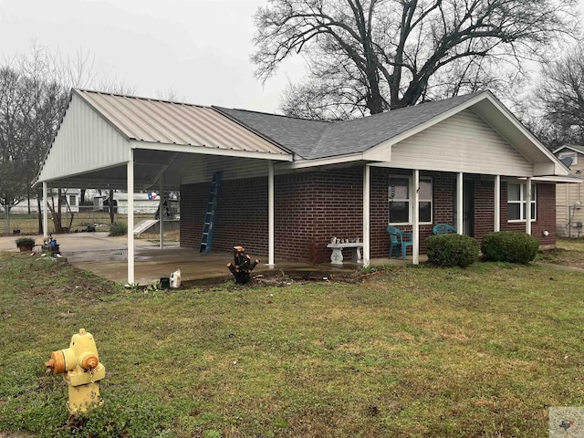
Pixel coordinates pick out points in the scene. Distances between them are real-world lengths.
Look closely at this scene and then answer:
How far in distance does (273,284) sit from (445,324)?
3428 mm

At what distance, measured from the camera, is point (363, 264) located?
1061 cm

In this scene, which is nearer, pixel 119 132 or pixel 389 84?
pixel 119 132

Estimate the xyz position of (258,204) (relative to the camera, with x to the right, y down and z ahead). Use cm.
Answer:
(-88, -38, 1292)

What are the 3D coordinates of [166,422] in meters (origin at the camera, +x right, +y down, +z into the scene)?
(-0.87, 1.41, 3.37)

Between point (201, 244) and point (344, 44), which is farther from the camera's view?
point (344, 44)

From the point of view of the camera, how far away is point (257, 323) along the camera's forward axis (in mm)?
5945

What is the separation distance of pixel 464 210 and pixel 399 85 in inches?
776

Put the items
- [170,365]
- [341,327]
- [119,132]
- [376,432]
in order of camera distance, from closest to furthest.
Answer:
[376,432]
[170,365]
[341,327]
[119,132]

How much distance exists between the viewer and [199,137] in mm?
9602

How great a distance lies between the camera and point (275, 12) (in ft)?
104

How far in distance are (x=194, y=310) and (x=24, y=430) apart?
340cm

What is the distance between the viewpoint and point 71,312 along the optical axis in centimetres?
665

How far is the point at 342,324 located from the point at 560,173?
1083cm

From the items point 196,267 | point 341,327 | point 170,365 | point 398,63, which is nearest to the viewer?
point 170,365

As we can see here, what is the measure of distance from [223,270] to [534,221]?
1192cm

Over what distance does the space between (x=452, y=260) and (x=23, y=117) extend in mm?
34475

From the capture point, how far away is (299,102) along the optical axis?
3447cm

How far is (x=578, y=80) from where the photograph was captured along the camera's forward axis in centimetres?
3881

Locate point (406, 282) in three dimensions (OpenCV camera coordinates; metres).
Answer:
(2.07, 1.15, 8.82)

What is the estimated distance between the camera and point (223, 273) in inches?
390

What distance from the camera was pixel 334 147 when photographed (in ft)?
35.7
